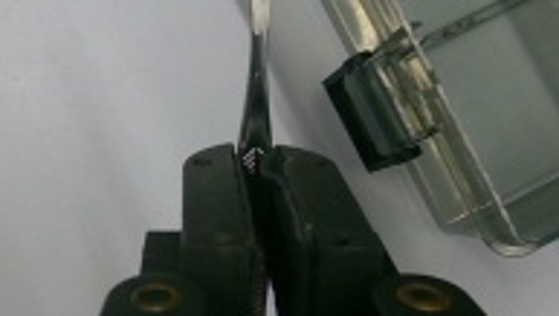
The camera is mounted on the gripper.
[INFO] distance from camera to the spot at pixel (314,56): 17.2 centimetres
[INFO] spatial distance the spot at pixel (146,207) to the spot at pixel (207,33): 4.9 centimetres
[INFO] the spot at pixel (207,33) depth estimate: 16.8 centimetres
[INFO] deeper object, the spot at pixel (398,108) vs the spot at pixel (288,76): the spot at pixel (288,76)
